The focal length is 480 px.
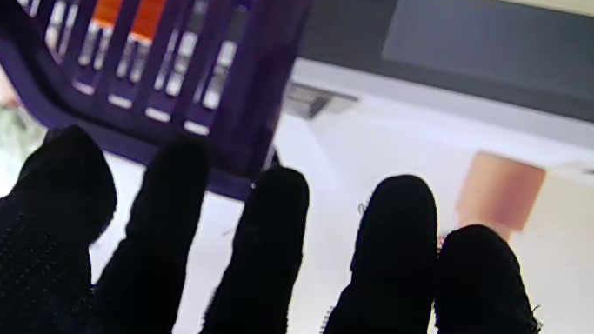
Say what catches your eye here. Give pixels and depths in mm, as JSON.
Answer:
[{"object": "rack", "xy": [170, 25], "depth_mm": 221}]

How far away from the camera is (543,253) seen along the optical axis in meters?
0.58

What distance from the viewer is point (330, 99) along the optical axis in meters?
0.66

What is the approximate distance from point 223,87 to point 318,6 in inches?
18.24

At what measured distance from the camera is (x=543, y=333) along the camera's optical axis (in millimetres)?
577

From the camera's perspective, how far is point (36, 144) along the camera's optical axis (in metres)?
0.75

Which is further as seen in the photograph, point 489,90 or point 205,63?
point 489,90

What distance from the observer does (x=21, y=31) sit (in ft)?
0.69

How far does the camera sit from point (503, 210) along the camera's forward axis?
593 mm

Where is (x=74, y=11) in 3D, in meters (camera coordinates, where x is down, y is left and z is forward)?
(-0.079, 0.111, 0.222)

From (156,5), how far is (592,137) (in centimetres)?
48.8

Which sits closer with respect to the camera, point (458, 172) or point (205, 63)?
point (205, 63)

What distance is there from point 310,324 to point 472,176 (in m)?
0.29

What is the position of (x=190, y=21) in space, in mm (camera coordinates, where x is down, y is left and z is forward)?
(-72, 53, 231)

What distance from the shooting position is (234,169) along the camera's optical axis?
0.23 m

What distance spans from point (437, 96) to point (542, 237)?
0.19m

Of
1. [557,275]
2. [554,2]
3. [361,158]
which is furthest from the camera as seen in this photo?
[361,158]

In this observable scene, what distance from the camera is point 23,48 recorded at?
20.8 centimetres
